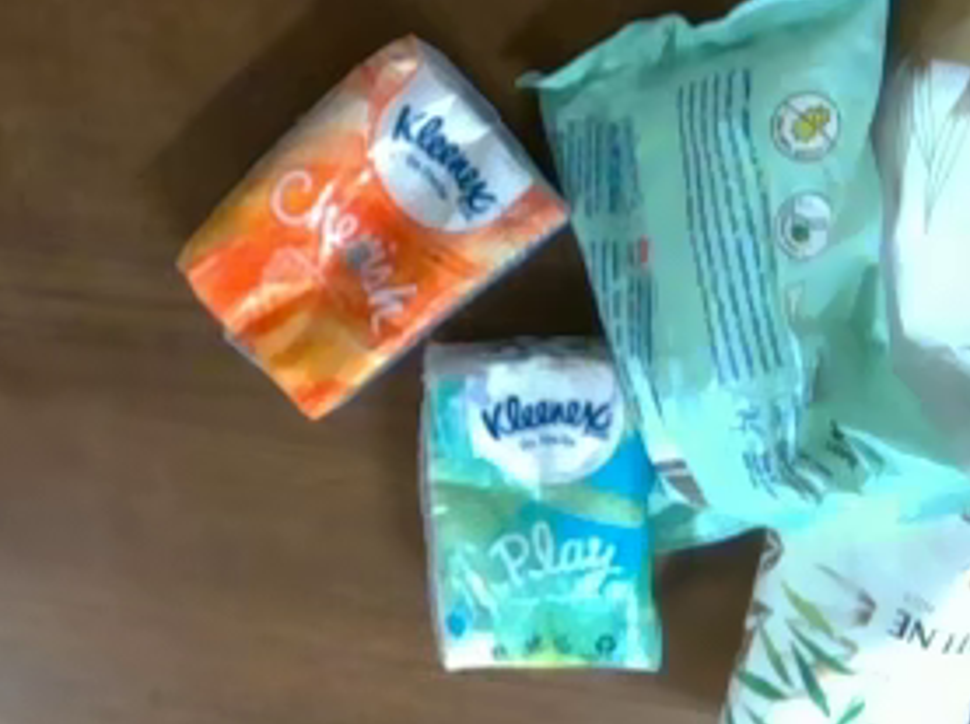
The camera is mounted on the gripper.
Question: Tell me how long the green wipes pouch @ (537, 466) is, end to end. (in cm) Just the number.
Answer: 7.6

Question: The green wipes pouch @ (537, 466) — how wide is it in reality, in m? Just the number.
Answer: 0.049

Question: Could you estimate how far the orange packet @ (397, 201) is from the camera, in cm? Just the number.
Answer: 24.9

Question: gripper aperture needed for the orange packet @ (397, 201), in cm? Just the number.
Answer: 5.2

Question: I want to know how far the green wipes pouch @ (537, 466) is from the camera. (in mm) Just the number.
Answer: 253

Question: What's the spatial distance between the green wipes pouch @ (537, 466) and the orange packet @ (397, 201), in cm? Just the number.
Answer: 6.6

